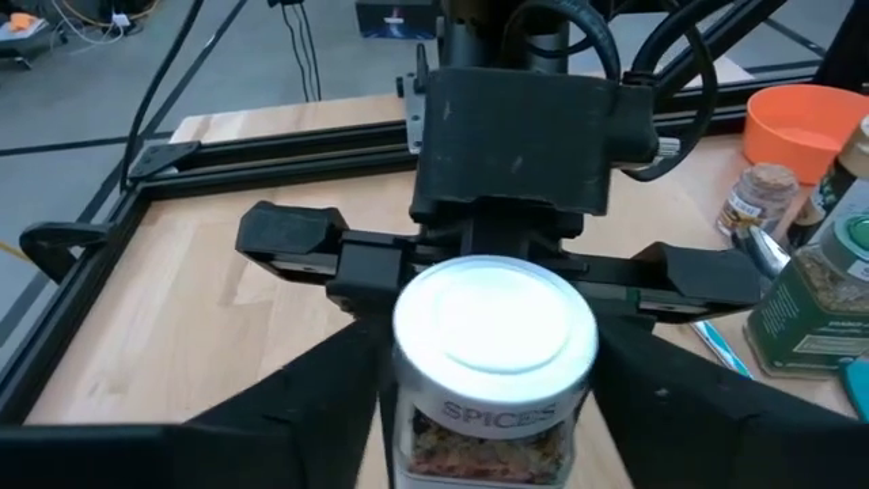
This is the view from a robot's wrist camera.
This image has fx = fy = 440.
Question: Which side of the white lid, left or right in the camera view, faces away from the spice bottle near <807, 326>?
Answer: left

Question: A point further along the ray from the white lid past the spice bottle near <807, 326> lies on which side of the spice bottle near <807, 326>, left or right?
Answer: right

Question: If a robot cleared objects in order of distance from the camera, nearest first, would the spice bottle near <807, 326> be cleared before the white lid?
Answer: no

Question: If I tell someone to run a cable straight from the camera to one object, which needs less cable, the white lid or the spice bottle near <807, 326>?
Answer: the white lid

